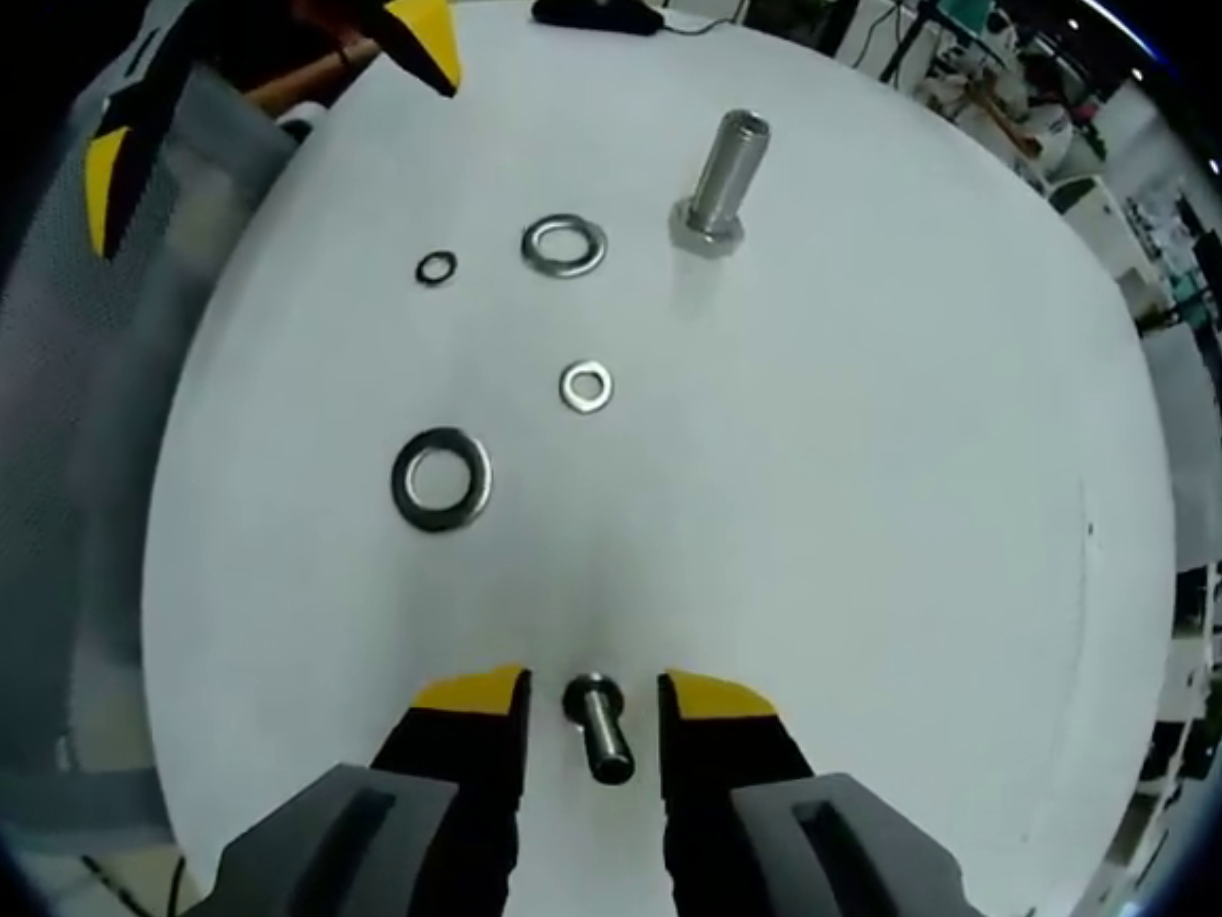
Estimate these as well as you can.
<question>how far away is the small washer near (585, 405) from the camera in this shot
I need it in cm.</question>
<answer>Around 15.7 centimeters.</answer>
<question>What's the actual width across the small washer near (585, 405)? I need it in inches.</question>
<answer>Around 0.8 inches.</answer>
